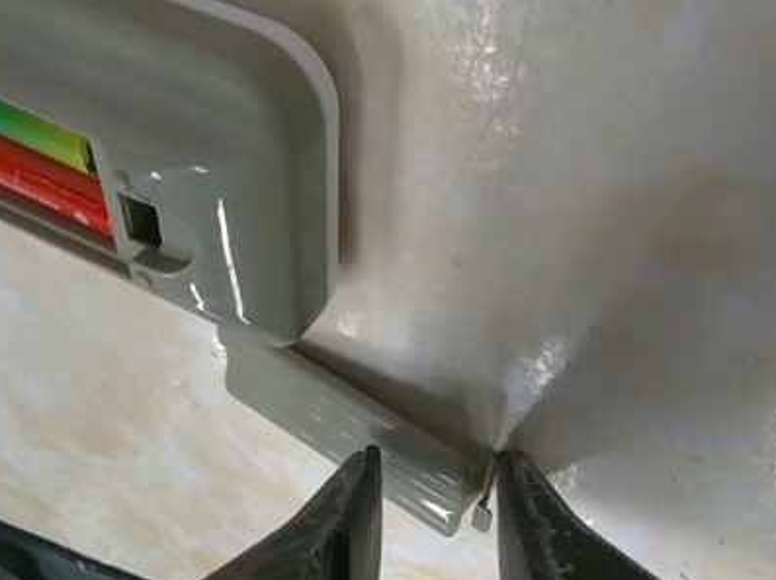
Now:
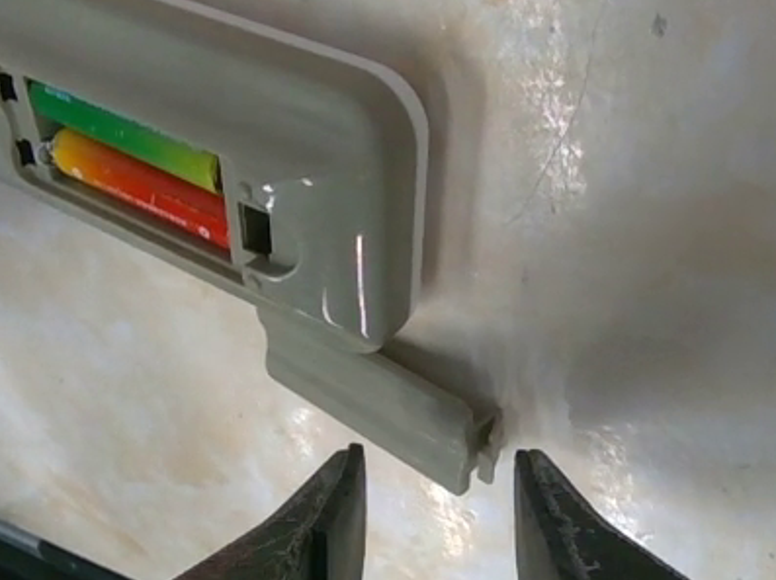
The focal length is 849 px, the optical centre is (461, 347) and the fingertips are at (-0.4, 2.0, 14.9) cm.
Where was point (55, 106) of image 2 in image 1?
out of view
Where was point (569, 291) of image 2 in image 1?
[508, 278]
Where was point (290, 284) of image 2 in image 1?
[186, 280]
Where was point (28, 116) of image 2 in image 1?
out of view
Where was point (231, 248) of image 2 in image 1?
[115, 237]
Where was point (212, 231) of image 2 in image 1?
[90, 216]
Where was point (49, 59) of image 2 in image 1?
out of view
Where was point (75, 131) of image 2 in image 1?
out of view
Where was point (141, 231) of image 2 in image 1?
[7, 213]
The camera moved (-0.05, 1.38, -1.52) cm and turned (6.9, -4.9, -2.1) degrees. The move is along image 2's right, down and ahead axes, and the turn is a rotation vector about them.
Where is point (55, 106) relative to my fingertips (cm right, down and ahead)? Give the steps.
Match in image 1: out of view, so can't triangulate
Estimated depth: about 14.5 cm
Right of the camera = (x - centre x) * depth / focal length = (55 - 461) * 14.5 / 849 = -6.9 cm
Down from the camera = (y - centre y) * depth / focal length = (106 - 347) * 14.5 / 849 = -4.1 cm
From the fingertips = (right, down, depth) - fingertips = (-6.9, -4.1, 14.5) - (-0.4, 2.0, 14.9) = (-6.5, -6.1, -0.4) cm
If I closed now, would that point be between the fingertips? no
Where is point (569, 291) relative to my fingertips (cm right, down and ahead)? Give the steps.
Match in image 1: (508, 278)
Lens distortion: small
Without the rotation = (508, 278) rotated by (-6.9, 4.9, 2.1) degrees = (582, 383)
Disparity in y = 383 - 291 = 92 px
Pixels from centre = 383 - 347 = 36 px
Depth = (focal length * move down - pixels from centre * move ahead) / disparity = (849 * 1.38 - 36 * (-1.52)) / 92 = (1171.62 - (-54.72)) / 92 = 1226.34 / 92 = 13.3 cm
Right of the camera = (x - centre x) * depth / focal length = (569 - 461) * 13.3 / 849 = 1.7 cm
Down from the camera = (y - centre y) * depth / focal length = (291 - 347) * 13.3 / 849 = -0.9 cm
From the fingertips = (right, down, depth) - fingertips = (1.7, -0.9, 13.3) - (-0.4, 2.0, 14.9) = (2.1, -2.9, -1.6) cm
If I closed now, would that point be between the fingertips? no
